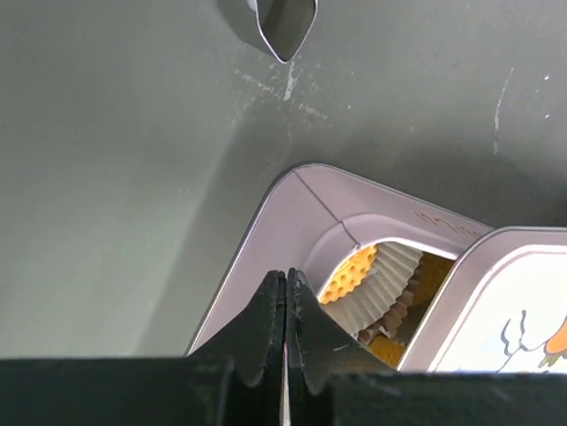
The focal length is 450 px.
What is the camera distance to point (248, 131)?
6.73 inches

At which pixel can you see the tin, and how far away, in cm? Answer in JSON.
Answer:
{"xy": [293, 209], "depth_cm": 17.3}

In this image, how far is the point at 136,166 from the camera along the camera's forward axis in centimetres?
16.2

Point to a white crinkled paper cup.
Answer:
(399,268)

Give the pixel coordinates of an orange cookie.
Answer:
[353,274]

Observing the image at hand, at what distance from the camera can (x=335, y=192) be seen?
17.3 cm

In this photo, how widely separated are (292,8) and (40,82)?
0.084 metres

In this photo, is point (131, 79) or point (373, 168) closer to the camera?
point (131, 79)

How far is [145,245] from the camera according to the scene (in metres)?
0.179

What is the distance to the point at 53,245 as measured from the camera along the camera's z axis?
16.5cm

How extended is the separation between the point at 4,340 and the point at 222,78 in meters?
0.134

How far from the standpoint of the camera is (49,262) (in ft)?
0.551

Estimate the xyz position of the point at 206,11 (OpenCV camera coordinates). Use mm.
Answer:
(-24, -64, 145)

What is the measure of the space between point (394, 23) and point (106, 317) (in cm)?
16.5

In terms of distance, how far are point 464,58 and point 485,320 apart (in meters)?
0.107

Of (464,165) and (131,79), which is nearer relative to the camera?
(131,79)

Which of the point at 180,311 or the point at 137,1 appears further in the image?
the point at 180,311

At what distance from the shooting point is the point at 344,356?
0.081 m

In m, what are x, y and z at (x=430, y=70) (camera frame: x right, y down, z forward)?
(0.060, -0.058, 0.186)

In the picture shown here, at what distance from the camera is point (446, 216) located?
20.7 centimetres
